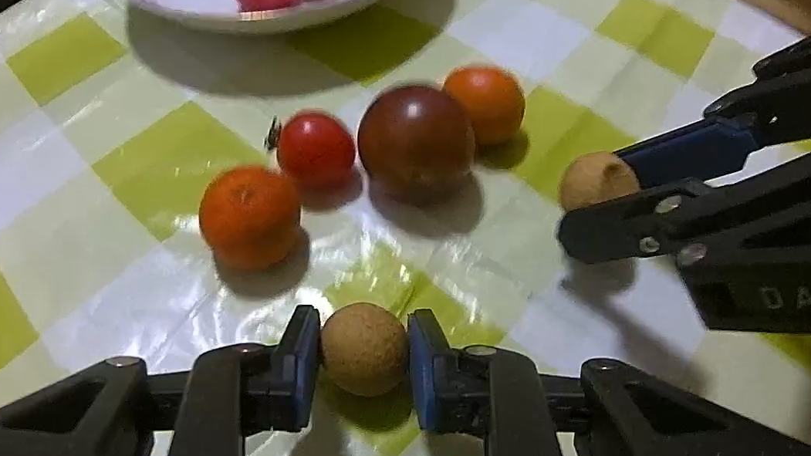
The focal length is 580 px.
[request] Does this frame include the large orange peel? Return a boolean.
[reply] False
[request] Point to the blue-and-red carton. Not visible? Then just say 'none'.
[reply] none
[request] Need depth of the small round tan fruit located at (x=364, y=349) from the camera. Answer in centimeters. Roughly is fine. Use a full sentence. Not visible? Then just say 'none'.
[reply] The distance from the camera to the small round tan fruit located at (x=364, y=349) comes out to 14 centimeters.
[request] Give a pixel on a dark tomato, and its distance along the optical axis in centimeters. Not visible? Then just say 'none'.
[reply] (x=416, y=143), 19 centimeters
